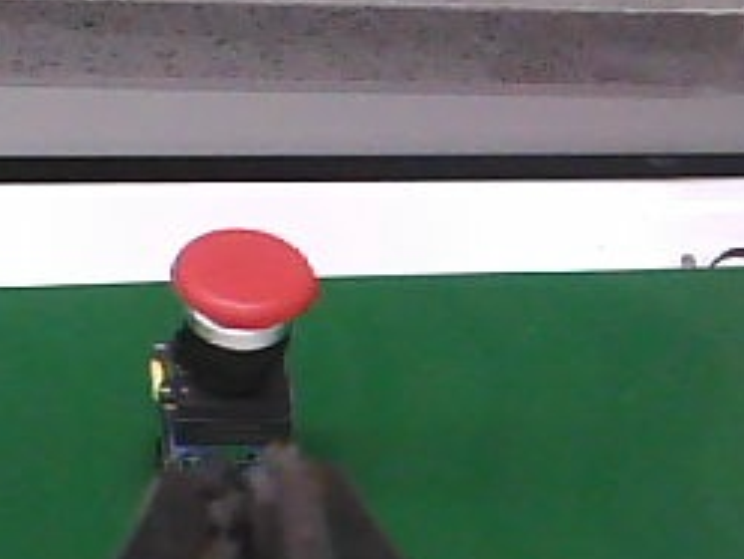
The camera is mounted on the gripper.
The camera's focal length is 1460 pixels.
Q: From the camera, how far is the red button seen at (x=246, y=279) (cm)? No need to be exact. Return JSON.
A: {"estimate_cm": 38}
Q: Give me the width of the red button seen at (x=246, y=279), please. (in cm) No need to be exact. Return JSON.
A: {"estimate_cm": 4}
